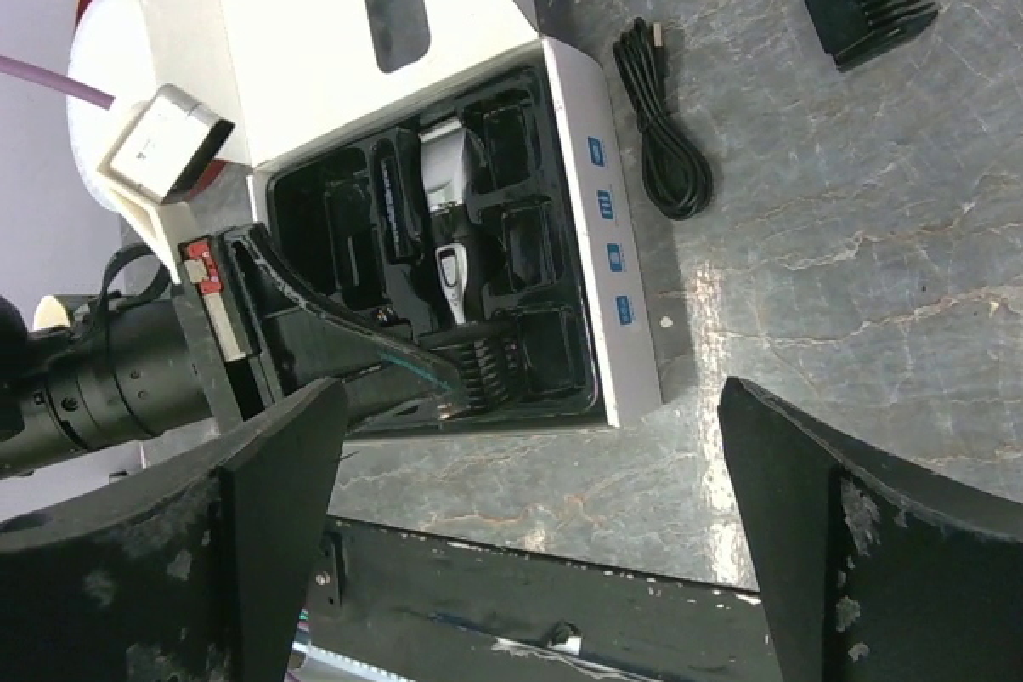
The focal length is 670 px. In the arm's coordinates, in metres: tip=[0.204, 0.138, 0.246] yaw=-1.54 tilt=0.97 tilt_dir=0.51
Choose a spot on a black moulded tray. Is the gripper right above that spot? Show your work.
Black moulded tray: at (333, 235)
Spot straight below the gripper: (792, 322)
Error right in the image ≈ -0.319 m
Error up in the image ≈ 0.055 m
Image right, in the arm's axes = (cos(yaw), sin(yaw)) = (cos(-1.54), sin(-1.54)) = (0.031, -1.000)
Image up, in the arm's axes = (-sin(yaw), cos(yaw)) = (1.000, 0.031)
Move = error right * image right + error up * image up = -0.319 * (0.031, -1.000) + 0.055 * (1.000, 0.031) = (0.045, 0.321) m
Goal = tip + move = (0.204, 0.138) + (0.045, 0.321) = (0.249, 0.459) m
Length of the move = sqrt(0.045^2 + 0.321^2) = 0.324 m
Lined up (within 0.02 m)? 0.324 >= 0.02, so no
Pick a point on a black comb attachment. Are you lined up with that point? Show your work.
Black comb attachment: at (870, 2)
Spot straight below the gripper: (792, 322)
Error right in the image ≈ 0.038 m
Error up in the image ≈ 0.152 m
Image right, in the arm's axes = (cos(yaw), sin(yaw)) = (cos(-1.54), sin(-1.54)) = (0.031, -1.000)
Image up, in the arm's axes = (-sin(yaw), cos(yaw)) = (1.000, 0.031)
Move = error right * image right + error up * image up = 0.038 * (0.031, -1.000) + 0.152 * (1.000, 0.031) = (0.153, -0.033) m
Goal = tip + move = (0.204, 0.138) + (0.153, -0.033) = (0.357, 0.105) m
Length of the move = sqrt(0.153^2 + (-0.033)^2) = 0.157 m
Lined up (within 0.02 m)? 0.157 >= 0.02, so no
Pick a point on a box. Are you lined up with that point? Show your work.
Box: at (318, 17)
Spot straight below the gripper: (792, 322)
Error right in the image ≈ -0.283 m
Error up in the image ≈ 0.195 m
Image right, in the arm's axes = (cos(yaw), sin(yaw)) = (cos(-1.54), sin(-1.54)) = (0.031, -1.000)
Image up, in the arm's axes = (-sin(yaw), cos(yaw)) = (1.000, 0.031)
Move = error right * image right + error up * image up = -0.283 * (0.031, -1.000) + 0.195 * (1.000, 0.031) = (0.186, 0.289) m
Goal = tip + move = (0.204, 0.138) + (0.186, 0.289) = (0.390, 0.427) m
Length of the move = sqrt(0.186^2 + 0.289^2) = 0.344 m
Lined up (within 0.02 m)? 0.344 >= 0.02, so no
